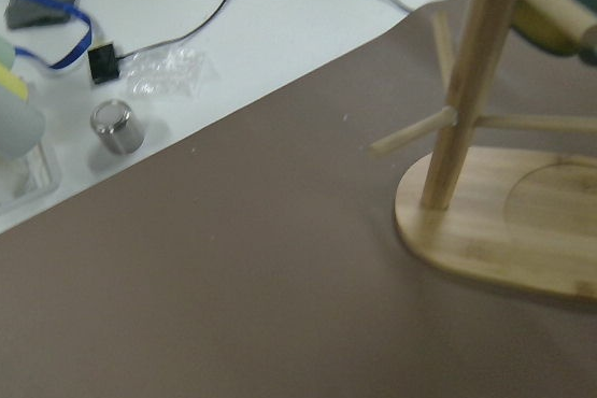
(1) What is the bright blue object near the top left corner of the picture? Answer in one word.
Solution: Strap
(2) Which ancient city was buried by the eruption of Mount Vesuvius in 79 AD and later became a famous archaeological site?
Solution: Pompeii was buried by the eruption of Mount Vesuvius in 79 AD.
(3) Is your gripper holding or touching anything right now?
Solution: No, I can't see my gripper holding or touching anything in this view.
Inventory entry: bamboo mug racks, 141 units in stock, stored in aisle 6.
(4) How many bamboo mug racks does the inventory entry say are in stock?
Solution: The entry says 141 units are in stock.
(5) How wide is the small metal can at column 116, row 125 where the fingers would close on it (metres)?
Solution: About 0.057 m.
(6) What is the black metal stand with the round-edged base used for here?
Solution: The stand is wooden, not black metal.
